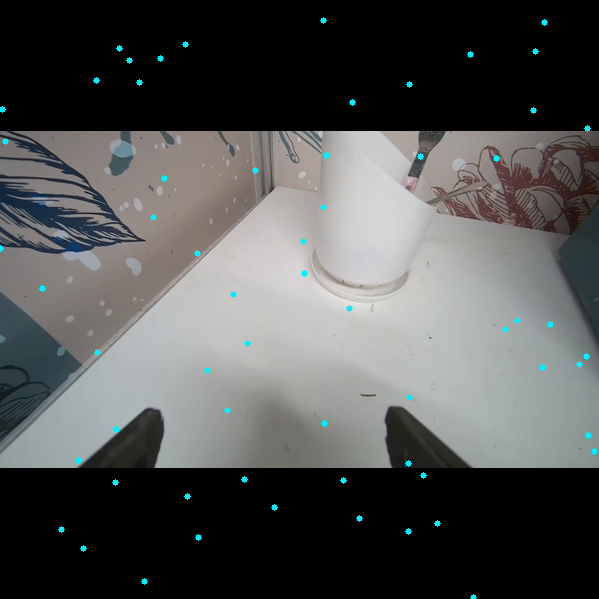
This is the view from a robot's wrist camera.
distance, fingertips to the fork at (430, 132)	292 mm.
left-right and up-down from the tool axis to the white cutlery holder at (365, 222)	Right: 78 mm, then up: 40 mm.
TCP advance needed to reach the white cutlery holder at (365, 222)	139 mm.
